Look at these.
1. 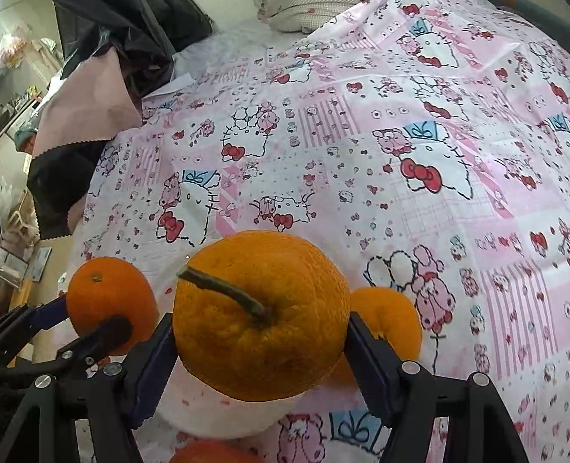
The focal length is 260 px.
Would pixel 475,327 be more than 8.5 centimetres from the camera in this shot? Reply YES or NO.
YES

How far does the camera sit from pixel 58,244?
That's 122.0 centimetres.

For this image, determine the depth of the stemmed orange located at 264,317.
8.2 centimetres.

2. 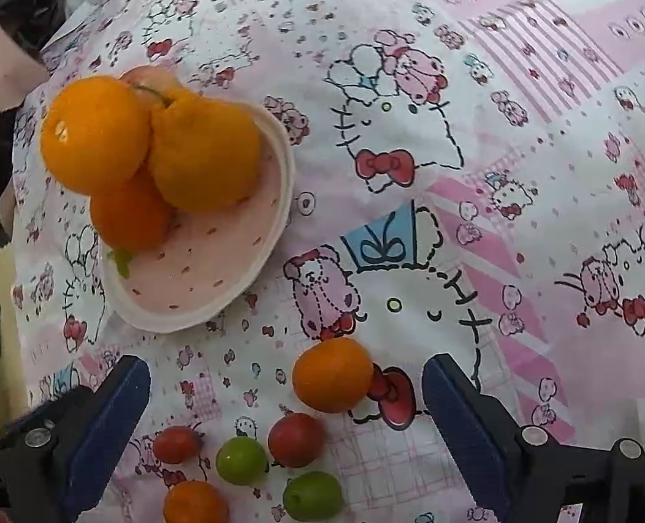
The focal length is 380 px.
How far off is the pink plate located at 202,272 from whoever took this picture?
Looks like 27.8 centimetres.

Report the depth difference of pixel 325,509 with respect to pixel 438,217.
That's about -3.8 centimetres.

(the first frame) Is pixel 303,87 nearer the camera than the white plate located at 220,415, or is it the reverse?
The white plate located at 220,415 is closer to the camera.

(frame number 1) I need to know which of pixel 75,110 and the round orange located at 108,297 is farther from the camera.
Pixel 75,110 is farther.

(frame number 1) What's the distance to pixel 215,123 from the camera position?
43.6 centimetres or so.

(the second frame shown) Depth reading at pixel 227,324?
Its depth is about 25.7 centimetres.

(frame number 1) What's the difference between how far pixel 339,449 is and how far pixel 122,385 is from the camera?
9.8 centimetres.

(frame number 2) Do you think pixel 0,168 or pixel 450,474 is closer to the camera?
That's pixel 450,474.

